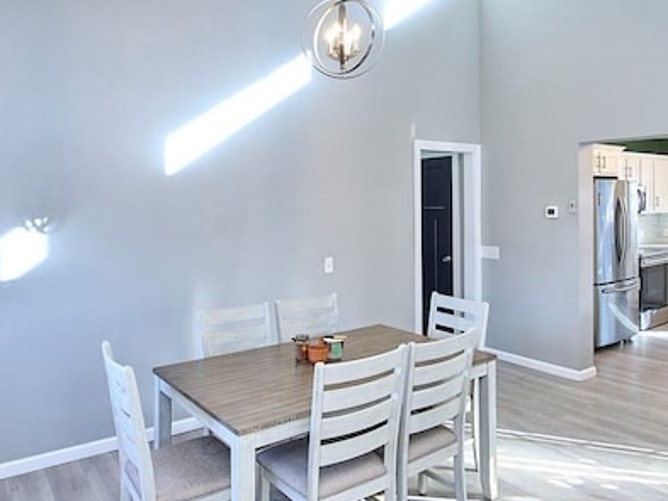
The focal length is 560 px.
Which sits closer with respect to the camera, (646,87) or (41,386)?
(41,386)

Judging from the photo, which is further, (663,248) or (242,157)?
(663,248)

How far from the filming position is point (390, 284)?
4.87 meters

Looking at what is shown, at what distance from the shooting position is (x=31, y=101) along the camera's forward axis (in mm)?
3214

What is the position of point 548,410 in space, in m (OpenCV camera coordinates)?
(1.56, 1.16, 4.22)

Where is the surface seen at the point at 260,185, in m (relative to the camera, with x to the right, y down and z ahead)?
(-0.53, -0.47, 4.07)

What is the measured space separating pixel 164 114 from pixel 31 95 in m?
0.78

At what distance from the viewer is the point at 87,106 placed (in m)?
3.39

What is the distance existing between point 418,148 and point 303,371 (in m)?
2.86

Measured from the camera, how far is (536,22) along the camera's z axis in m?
4.91

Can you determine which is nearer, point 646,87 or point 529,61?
point 646,87

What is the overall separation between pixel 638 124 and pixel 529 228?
1269 mm

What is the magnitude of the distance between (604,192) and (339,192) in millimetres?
2727

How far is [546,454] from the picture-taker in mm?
3499

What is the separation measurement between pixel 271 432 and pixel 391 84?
345cm

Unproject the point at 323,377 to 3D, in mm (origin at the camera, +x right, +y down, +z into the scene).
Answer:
(-37, 449, 2038)

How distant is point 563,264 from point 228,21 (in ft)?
11.1

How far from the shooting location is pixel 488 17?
528 cm

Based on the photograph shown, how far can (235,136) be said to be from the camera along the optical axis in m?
3.92

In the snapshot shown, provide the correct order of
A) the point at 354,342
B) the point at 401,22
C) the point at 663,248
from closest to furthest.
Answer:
the point at 354,342 < the point at 401,22 < the point at 663,248

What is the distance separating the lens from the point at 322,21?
110 inches

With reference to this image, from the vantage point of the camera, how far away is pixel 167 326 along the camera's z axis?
3776mm

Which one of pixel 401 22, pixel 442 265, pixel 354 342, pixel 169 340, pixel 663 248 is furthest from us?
pixel 663 248
